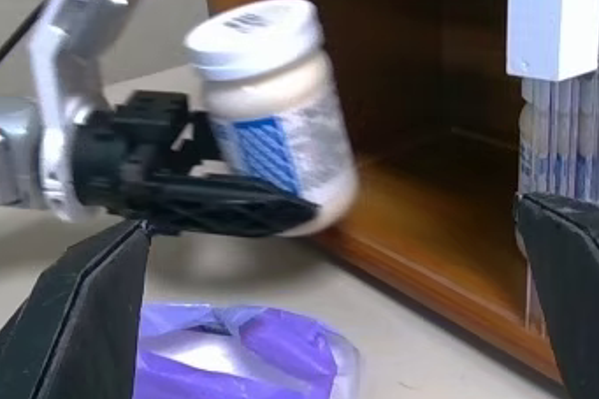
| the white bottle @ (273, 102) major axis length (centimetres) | 10.3 |
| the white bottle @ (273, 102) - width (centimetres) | 5.4 |
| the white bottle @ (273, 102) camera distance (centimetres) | 27.7 |
